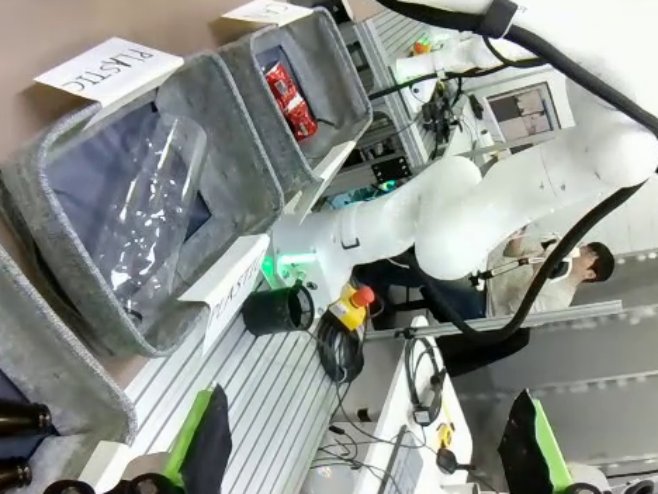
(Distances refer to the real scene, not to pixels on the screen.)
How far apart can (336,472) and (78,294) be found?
764 mm

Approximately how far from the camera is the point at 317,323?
3.579 feet

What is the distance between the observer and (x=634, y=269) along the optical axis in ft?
10.036

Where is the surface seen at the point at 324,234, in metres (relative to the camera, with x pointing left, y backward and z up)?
(0.009, -0.925, 0.023)

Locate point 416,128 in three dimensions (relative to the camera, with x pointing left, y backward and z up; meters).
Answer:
(-0.297, -1.689, 0.403)

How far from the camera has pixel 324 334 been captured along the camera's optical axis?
1.092 m

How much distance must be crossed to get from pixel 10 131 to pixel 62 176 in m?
0.071

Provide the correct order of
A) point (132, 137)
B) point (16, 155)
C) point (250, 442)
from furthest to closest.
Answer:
1. point (250, 442)
2. point (132, 137)
3. point (16, 155)

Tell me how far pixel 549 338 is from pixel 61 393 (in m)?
3.108

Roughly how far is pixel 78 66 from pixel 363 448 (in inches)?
34.92

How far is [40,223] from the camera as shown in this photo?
1.211ft

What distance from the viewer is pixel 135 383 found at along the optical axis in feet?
1.881

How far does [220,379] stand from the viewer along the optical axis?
0.799 m

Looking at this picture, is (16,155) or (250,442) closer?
(16,155)

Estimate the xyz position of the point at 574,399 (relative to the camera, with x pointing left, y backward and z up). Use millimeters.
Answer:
(-1409, -2597, -850)

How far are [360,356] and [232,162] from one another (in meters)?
0.694

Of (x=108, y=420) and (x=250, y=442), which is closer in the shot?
(x=108, y=420)

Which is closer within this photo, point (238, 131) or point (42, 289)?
point (42, 289)

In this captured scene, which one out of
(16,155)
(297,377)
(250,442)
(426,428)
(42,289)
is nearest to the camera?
(16,155)

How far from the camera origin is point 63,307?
0.437 m

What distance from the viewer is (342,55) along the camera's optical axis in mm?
846

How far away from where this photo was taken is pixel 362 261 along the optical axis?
95.2 cm

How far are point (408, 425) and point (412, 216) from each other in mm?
528
